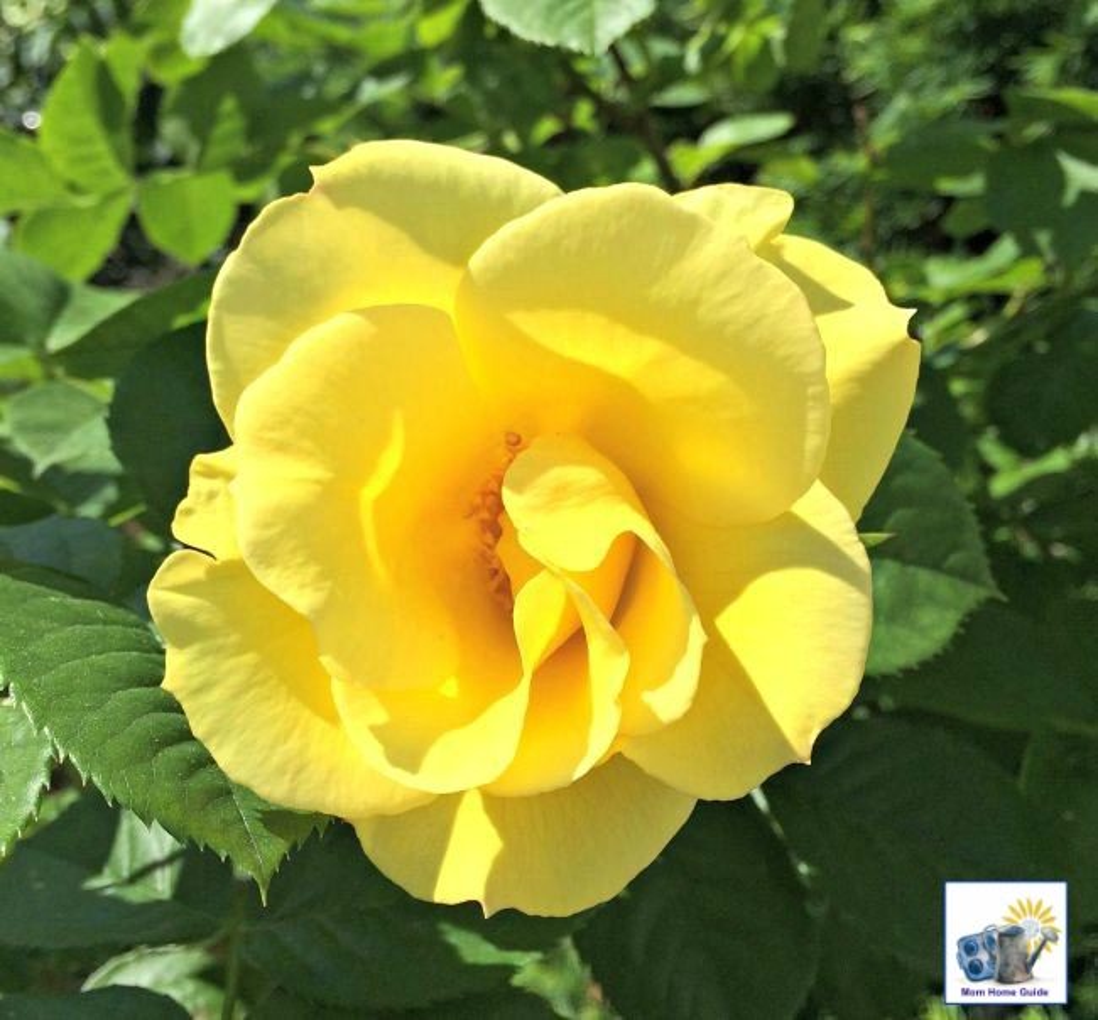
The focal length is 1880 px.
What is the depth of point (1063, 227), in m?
0.339
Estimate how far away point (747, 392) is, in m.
0.217
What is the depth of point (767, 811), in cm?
29.0
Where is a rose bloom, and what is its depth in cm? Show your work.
Location: (527, 514)
Edge pixels: (325, 811), (757, 189)
Span in pixels = sqrt((757 - 325)^2 + (811 - 189)^2) = 757 px
Physical span: about 8.9 cm
Depth = focal length * physical span / span in pixels = 1880 * 8.9 / 757 = 22.1 cm
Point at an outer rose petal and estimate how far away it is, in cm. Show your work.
Location: (372, 499)
Edge pixels: (338, 316), (409, 684)
Span in pixels = sqrt((409 - 338)^2 + (684 - 316)^2) = 375 px
Physical span: about 4.4 cm
Depth = focal length * physical span / span in pixels = 1880 * 4.4 / 375 = 22.1 cm
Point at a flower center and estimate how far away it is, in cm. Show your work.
Location: (494, 524)
Edge pixels: (492, 596), (504, 433)
Span in pixels = sqrt((504 - 492)^2 + (596 - 433)^2) = 163 px
Physical span: about 2.1 cm
Depth = focal length * physical span / span in pixels = 1880 * 2.1 / 163 = 24.2 cm
